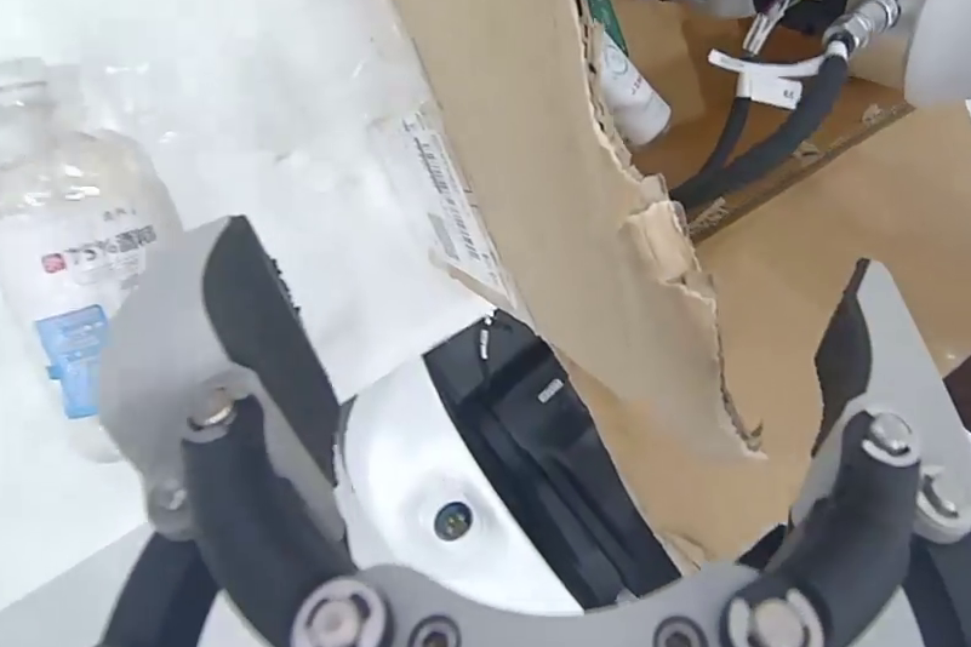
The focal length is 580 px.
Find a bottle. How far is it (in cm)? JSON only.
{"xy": [69, 211], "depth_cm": 23.6}
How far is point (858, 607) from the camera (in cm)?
6.4
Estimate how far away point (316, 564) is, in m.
0.068
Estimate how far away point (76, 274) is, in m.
0.236
